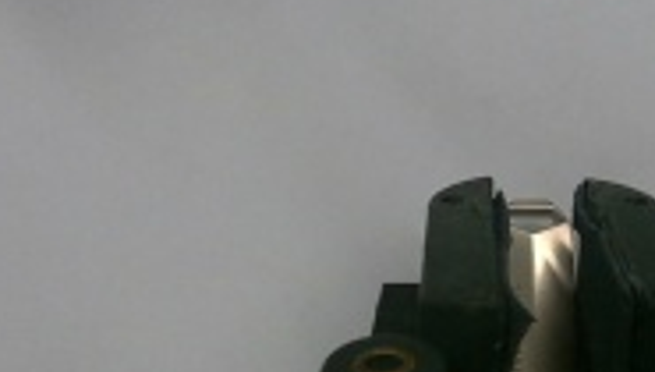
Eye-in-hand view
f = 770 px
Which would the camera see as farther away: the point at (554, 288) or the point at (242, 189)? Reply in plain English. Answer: I'd go with the point at (242, 189).
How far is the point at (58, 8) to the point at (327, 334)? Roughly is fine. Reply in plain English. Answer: About 9 cm.
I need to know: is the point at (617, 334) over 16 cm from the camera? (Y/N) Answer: N.
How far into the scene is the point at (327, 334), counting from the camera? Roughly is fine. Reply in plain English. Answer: About 12 cm from the camera.
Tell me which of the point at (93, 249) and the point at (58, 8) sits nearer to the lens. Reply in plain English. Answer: The point at (93, 249).
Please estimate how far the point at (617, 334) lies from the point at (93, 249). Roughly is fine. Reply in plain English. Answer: It comes to 9 cm.
